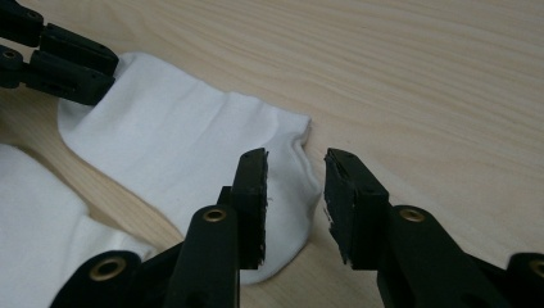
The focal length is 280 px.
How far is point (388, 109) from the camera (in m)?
0.162
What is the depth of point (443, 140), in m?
0.149
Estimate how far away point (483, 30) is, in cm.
18.7
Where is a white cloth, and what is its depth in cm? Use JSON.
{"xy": [168, 131], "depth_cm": 16.8}
